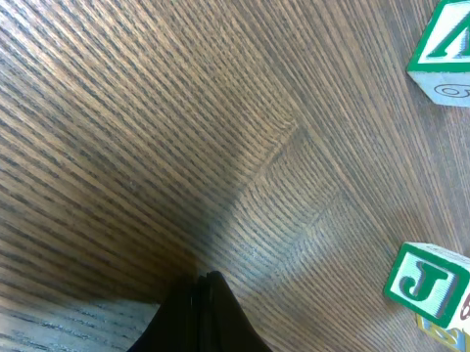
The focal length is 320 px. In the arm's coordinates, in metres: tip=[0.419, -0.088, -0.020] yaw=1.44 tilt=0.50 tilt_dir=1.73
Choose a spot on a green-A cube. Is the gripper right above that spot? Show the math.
Green-A cube: at (463, 44)
Spot straight below the gripper: (192, 283)
Error right in the picture ~ 0.096 m
Error up in the picture ~ 0.072 m
Picture right, in the arm's axes = (cos(yaw), sin(yaw)) = (cos(1.44), sin(1.44)) = (0.130, 0.991)
Picture up, in the arm's axes = (-sin(yaw), cos(yaw)) = (-0.991, 0.130)
Move = error right * picture right + error up * picture up = 0.096 * (0.130, 0.991) + 0.072 * (-0.991, 0.130) = (-0.059, 0.104) m
Goal = tip + move = (0.419, -0.088) + (-0.059, 0.104) = (0.360, 0.016) m
Distance to move = sqrt((-0.059)**2 + 0.104**2) = 0.120 m
Lined up (within 0.02 m)? 0.120 >= 0.02, so no
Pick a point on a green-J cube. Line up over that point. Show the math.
Green-J cube: at (433, 285)
Spot straight below the gripper: (192, 283)
Error right in the picture ~ 0.116 m
Error up in the picture ~ -0.030 m
Picture right, in the arm's axes = (cos(yaw), sin(yaw)) = (cos(1.44), sin(1.44)) = (0.130, 0.991)
Picture up, in the arm's axes = (-sin(yaw), cos(yaw)) = (-0.991, 0.130)
Move = error right * picture right + error up * picture up = 0.116 * (0.130, 0.991) + (-0.030) * (-0.991, 0.130) = (0.045, 0.111) m
Goal = tip + move = (0.419, -0.088) + (0.045, 0.111) = (0.464, 0.023) m
Distance to move = sqrt(0.045**2 + 0.111**2) = 0.120 m
Lined up already (within 0.02 m)? 0.120 >= 0.02, so no
